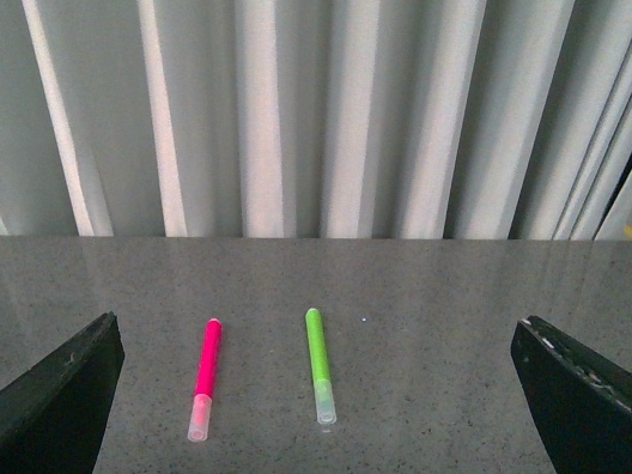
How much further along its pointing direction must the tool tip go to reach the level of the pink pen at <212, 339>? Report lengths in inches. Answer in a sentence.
Along the gripper's pointing direction, the pink pen at <212, 339> lies ahead of the fingertips by 10.7 inches.
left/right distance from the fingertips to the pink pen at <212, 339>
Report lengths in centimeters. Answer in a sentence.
Lining my fingers up with the pink pen at <212, 339> takes a sideways move of 6.5 centimeters left.
